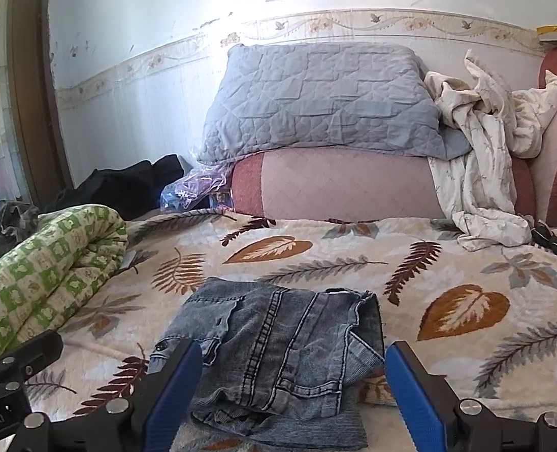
1. please estimate depth for the spot at (266,411)
[millimeters]
242 mm
2. Between the spot at (173,231) and the spot at (228,310), what's closest to the camera?
the spot at (228,310)
3. How far would I have to move to get from the spot at (266,411) to the spot at (317,157) in a straight line (millimeters)?
603 mm
